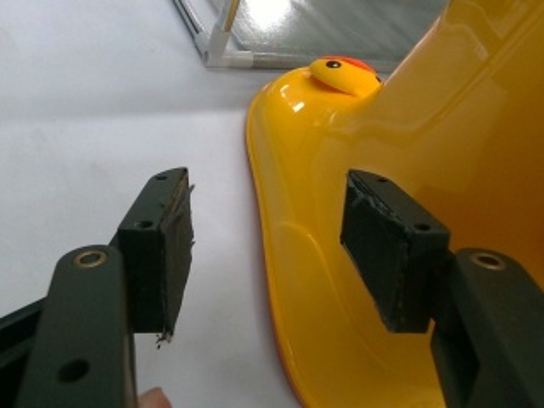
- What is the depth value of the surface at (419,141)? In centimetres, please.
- 11.0 centimetres.
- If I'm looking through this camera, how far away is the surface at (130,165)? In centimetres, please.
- 17.6 centimetres.
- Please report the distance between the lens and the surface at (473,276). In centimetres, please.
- 7.0 centimetres.
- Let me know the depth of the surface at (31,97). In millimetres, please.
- 175 millimetres.
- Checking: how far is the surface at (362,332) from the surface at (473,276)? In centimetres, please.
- 6.9 centimetres.
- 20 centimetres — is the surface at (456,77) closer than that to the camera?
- Yes.
